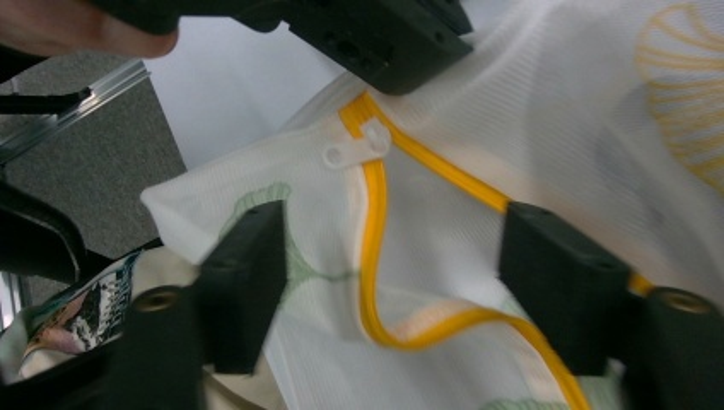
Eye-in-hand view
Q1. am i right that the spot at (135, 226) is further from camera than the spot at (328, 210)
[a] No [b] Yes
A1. [b]

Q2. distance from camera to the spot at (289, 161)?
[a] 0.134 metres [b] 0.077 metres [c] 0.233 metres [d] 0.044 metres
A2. [a]

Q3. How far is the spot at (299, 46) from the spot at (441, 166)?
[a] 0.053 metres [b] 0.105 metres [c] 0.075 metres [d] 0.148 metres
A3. [b]

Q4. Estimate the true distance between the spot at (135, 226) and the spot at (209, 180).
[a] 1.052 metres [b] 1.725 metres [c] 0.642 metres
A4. [a]

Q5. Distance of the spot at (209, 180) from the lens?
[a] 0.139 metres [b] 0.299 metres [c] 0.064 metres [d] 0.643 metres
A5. [a]

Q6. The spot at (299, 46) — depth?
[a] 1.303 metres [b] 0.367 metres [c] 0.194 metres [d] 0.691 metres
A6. [c]

